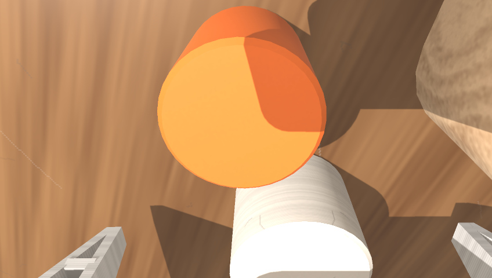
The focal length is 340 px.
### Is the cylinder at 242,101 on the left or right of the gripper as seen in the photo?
Pretty sure it's left.

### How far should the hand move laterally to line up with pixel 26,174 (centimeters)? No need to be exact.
About 9 cm to the left.

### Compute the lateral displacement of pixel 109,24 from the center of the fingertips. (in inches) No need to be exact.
It comes to 2 in to the left.

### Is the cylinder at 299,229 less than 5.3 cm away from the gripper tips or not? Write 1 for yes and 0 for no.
1

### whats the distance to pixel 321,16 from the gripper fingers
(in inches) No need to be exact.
Approximately 3 in.

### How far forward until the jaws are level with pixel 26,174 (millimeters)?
Approximately 18 mm.

